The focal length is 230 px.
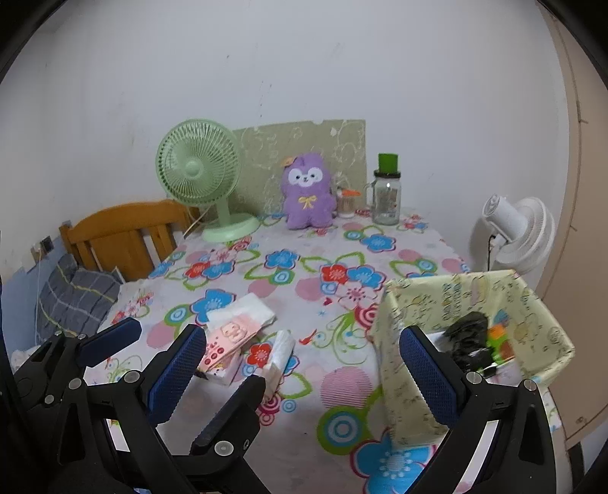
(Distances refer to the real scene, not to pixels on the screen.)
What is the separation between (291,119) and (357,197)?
312 millimetres

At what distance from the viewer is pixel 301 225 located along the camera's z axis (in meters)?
0.601

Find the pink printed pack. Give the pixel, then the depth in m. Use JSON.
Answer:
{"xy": [224, 344], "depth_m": 0.256}

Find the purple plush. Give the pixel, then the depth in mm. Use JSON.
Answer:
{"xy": [308, 192], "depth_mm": 579}

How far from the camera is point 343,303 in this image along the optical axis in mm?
353

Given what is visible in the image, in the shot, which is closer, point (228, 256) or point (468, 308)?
point (468, 308)

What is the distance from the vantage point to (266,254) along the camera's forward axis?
0.507m

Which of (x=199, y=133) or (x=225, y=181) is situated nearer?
(x=199, y=133)

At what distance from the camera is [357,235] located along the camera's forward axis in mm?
552

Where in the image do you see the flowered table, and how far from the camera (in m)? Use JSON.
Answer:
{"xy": [304, 403], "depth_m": 0.218}

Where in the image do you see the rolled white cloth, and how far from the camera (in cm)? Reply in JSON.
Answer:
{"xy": [279, 357], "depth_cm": 24.9}

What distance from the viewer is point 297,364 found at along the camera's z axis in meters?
0.266

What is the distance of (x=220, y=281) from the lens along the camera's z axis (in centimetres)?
43.3

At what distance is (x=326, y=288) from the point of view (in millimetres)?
388

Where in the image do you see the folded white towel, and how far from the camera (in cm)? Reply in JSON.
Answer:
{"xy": [243, 309], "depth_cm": 32.1}

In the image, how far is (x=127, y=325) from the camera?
0.417 ft

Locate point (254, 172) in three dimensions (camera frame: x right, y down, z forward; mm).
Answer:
(-147, -270, 673)

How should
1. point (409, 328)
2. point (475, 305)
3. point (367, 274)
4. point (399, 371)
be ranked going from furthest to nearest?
point (367, 274) → point (475, 305) → point (399, 371) → point (409, 328)

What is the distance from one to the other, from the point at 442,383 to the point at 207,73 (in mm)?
828

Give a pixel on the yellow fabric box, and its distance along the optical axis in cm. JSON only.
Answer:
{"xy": [414, 410], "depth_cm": 12.4}

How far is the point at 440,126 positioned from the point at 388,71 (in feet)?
0.762

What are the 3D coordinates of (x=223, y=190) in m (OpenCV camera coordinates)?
(-0.184, -0.163, 0.510)

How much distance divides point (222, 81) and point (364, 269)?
66.1 cm
